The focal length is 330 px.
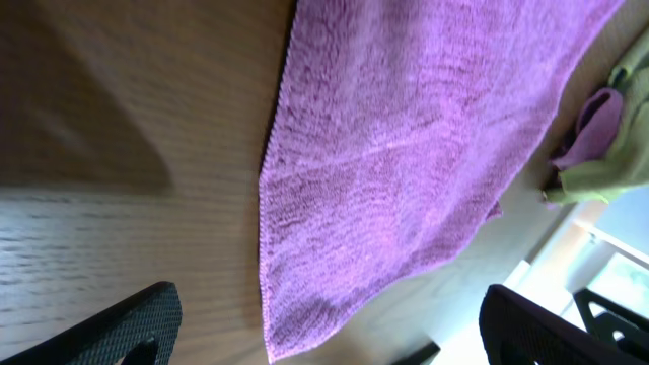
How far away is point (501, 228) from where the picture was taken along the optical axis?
489 mm

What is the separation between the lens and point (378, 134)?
161mm

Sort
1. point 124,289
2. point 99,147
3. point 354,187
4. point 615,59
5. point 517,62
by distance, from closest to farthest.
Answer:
1. point 99,147
2. point 124,289
3. point 354,187
4. point 517,62
5. point 615,59

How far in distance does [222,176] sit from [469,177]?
218 mm

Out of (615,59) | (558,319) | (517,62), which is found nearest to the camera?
(558,319)

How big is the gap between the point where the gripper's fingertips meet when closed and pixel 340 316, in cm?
15.6

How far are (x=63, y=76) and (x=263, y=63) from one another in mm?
54

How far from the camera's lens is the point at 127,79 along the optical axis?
0.281ft

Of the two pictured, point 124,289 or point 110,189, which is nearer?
point 110,189

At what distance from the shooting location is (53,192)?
89 millimetres

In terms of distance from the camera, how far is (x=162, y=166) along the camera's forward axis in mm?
105

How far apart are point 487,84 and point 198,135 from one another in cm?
17.7

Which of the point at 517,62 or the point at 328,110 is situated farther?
the point at 517,62

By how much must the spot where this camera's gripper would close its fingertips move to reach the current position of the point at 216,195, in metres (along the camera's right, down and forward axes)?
(-0.041, -0.029, 0.029)

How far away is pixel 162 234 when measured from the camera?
0.119 m

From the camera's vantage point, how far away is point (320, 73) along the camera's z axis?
0.396 feet

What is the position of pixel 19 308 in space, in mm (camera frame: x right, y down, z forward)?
(-94, 38, 100)

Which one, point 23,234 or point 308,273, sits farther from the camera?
point 308,273

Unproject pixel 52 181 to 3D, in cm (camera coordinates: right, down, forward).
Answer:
(-7.4, 0.0, 8.7)

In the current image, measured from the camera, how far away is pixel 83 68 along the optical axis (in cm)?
7.9

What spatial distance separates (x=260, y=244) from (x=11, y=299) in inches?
3.30

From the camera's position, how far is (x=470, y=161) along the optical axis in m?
0.256

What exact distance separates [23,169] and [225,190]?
58 mm

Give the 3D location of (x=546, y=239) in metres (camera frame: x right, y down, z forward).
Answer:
(0.690, 0.178, 1.028)

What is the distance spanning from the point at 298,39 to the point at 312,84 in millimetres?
18

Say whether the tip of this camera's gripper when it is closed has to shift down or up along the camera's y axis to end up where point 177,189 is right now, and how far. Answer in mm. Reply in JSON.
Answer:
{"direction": "up", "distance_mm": 32}

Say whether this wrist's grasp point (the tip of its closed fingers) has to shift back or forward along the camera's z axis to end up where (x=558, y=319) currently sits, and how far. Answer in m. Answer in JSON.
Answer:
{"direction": "back", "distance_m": 0.025}
